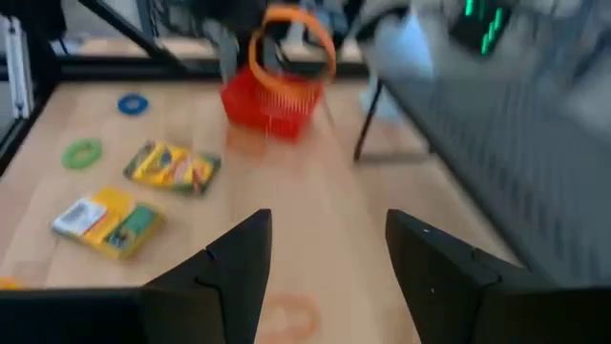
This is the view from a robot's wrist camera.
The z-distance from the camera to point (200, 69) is 616 mm.
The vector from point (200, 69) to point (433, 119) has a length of 467 mm.
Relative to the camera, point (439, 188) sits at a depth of 489 mm.
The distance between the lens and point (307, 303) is 335 mm.
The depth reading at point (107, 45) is 654 mm.
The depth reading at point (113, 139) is 475 mm.
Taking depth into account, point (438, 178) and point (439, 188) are 25 mm apart.
